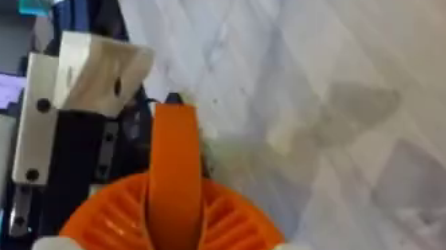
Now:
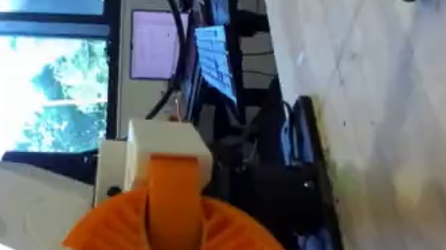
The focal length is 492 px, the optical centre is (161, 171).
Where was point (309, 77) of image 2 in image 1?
[178, 75]
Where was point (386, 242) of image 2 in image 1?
[263, 182]
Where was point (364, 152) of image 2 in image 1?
[238, 118]
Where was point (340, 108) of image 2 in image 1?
[210, 92]
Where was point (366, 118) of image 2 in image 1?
[236, 90]
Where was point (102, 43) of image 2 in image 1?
out of view
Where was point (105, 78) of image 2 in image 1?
out of view
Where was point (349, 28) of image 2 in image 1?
[216, 26]
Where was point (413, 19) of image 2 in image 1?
[272, 1]
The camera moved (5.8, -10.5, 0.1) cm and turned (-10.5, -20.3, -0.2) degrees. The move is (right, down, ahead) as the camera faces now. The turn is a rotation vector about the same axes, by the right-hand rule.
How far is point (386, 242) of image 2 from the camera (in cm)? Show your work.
Match in image 1: (263, 182)
Lens distortion: small
Corrected for the turn = (263, 182) rotated by (10.5, 20.3, 0.2) degrees = (472, 85)
Disparity in y = 85 - 242 = -157 px
Pixels from centre = 85 - 171 = -86 px
Depth = (focal length * move down - pixels from centre * move ahead) / disparity = (492 * (-10.5) - (-86) * 0.1) / (-157) = (-5166 - (-8.6)) / (-157) = -5157.4 / (-157) = 32.8 cm
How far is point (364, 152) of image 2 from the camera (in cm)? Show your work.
Match in image 1: (238, 118)
Lens distortion: small
Corrected for the turn = (238, 118) rotated by (10.5, 20.3, 0.2) degrees = (445, 10)
Disparity in y = 10 - 152 = -142 px
Pixels from centre = 10 - 171 = -161 px
Depth = (focal length * move down - pixels from centre * move ahead) / disparity = (492 * (-10.5) - (-161) * 0.1) / (-142) = (-5166 - (-16.1)) / (-142) = -5149.9 / (-142) = 36.3 cm
